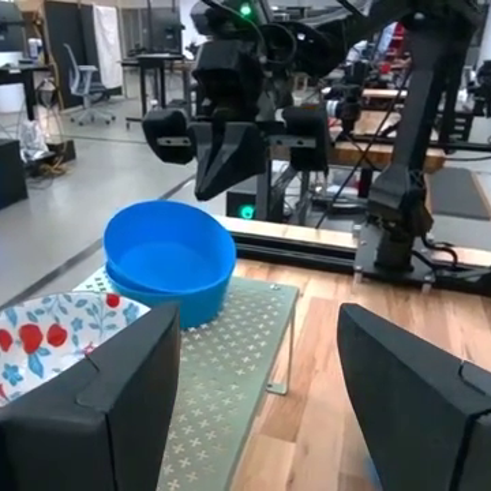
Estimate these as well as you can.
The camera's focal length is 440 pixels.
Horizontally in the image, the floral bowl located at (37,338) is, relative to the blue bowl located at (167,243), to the left.
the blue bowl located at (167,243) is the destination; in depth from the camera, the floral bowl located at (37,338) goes farther
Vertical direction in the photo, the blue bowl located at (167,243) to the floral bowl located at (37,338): down.
